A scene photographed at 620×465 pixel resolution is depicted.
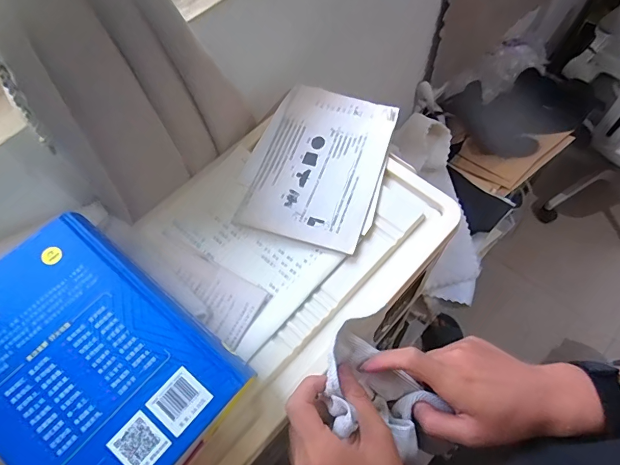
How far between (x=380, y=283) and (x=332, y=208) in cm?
9.6

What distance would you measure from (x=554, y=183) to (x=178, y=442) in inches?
69.20

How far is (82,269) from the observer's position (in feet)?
1.118

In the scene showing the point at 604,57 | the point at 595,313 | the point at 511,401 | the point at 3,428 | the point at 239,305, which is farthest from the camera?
the point at 595,313

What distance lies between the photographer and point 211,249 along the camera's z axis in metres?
0.440

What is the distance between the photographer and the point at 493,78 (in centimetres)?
102.9

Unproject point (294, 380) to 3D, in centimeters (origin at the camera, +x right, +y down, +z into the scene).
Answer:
(-1.4, 13.6, 37.3)

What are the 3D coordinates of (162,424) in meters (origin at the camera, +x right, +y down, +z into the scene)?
(-0.109, 0.143, 0.302)

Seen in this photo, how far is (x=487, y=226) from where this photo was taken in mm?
743

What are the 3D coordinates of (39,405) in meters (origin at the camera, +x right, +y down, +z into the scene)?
(-0.198, 0.126, 0.298)

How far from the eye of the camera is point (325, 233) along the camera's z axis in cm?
43.2

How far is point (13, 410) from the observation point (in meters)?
0.294

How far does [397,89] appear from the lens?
0.940 metres

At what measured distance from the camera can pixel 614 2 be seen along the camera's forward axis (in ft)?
5.149

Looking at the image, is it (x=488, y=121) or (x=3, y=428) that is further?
(x=488, y=121)

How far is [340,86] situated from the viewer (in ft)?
3.144

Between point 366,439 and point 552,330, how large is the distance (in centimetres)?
151.9

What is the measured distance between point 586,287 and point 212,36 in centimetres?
155.7

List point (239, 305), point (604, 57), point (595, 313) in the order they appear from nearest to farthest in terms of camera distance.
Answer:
point (239, 305) < point (604, 57) < point (595, 313)

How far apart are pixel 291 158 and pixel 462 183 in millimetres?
435

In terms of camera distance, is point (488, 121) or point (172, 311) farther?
point (488, 121)

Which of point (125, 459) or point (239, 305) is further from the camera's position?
point (239, 305)

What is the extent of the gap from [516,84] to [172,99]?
97.4 centimetres
